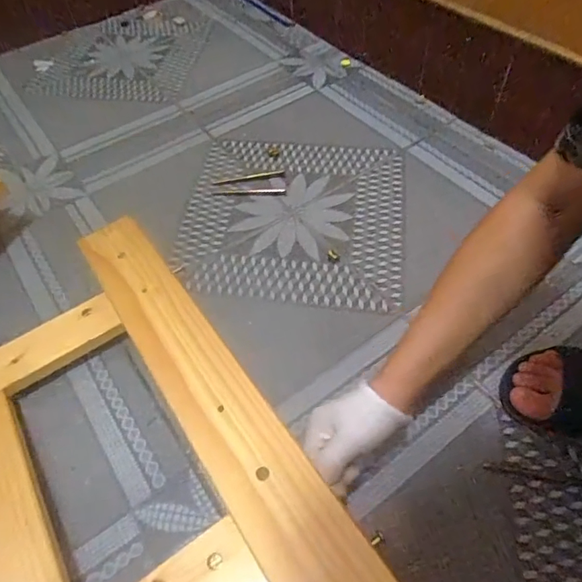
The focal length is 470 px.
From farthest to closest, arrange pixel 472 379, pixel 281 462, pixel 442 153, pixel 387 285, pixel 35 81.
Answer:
pixel 35 81
pixel 442 153
pixel 387 285
pixel 472 379
pixel 281 462

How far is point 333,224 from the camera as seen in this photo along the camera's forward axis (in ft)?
2.173

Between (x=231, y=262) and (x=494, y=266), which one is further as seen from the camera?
(x=231, y=262)

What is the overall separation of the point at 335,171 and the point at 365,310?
0.267 metres

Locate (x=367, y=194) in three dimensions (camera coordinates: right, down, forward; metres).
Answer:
(0.115, -0.147, 0.704)

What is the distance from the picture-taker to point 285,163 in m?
0.746

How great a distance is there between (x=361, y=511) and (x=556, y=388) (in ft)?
0.758

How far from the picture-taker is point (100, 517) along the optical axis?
45.8 cm

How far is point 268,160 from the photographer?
751mm

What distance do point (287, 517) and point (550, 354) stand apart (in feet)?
1.142

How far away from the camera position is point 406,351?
423 millimetres

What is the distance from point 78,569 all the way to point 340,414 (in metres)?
0.280

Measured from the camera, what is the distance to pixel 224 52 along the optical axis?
927mm

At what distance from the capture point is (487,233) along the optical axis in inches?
16.01

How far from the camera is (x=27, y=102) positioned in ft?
2.719

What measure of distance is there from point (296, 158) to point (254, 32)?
41.0 cm

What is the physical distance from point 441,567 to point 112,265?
17.13 inches

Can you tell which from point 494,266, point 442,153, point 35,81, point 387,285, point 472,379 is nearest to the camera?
point 494,266

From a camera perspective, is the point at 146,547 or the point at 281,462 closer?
the point at 281,462

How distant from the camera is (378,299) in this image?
0.596m

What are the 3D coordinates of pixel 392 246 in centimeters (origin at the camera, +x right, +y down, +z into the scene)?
(14.0, -6.2, 64.6)

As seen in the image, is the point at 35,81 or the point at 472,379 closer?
the point at 472,379

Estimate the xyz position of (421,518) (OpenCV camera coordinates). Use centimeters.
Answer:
(12.4, 21.6, 45.3)
